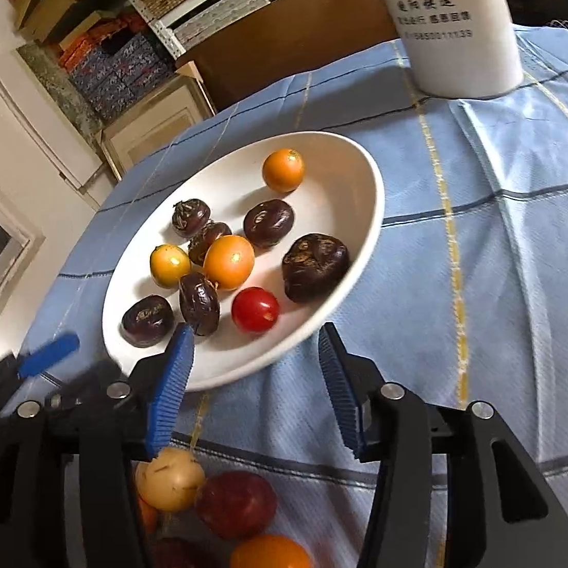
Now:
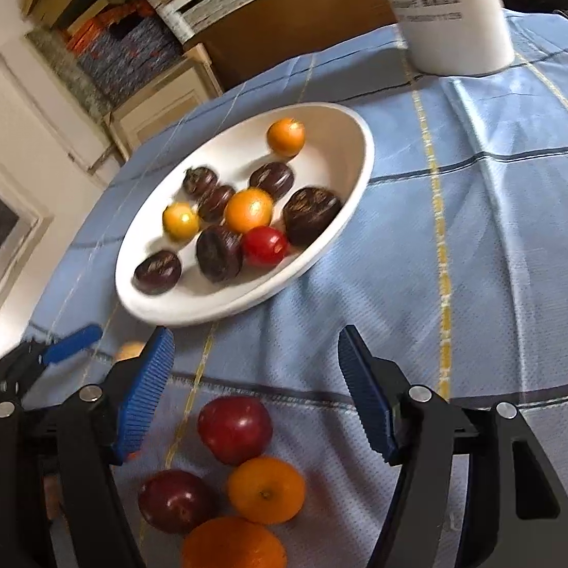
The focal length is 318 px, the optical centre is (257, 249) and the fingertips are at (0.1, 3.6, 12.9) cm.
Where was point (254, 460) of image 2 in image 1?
[257, 536]
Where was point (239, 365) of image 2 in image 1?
[238, 434]
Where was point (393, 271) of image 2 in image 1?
[406, 331]
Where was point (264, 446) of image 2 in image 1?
[267, 523]
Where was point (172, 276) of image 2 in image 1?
[162, 326]
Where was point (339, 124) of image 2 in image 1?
[342, 158]
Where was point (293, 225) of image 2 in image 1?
[295, 281]
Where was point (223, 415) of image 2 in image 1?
[221, 491]
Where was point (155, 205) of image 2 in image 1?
[146, 237]
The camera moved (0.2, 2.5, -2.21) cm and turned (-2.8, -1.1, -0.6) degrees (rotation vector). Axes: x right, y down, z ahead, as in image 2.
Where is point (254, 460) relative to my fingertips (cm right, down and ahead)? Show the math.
Match in image 1: (257, 536)
Lens distortion: too large to triangulate
Depth by eye ≈ 12.1 cm
Right of the camera ≈ -0.1 cm
Down from the camera ≈ 9.5 cm
From the fingertips = (right, down, depth) - fingertips = (-0.1, 9.5, 12.1) - (0.1, 3.6, 12.9) = (-0.2, 5.9, -0.8) cm
Would closing now pinch that exact spot? no
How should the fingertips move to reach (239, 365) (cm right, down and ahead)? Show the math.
Match in image 1: (238, 434)
Lens distortion: too large to triangulate
Depth by eye ≈ 19.1 cm
Right of the camera ≈ -1.1 cm
Down from the camera ≈ 7.3 cm
From the fingertips = (right, down, depth) - fingertips = (-1.1, 7.3, 19.1) - (0.1, 3.6, 12.9) = (-1.2, 3.7, 6.2) cm
Would closing now pinch that exact spot? no
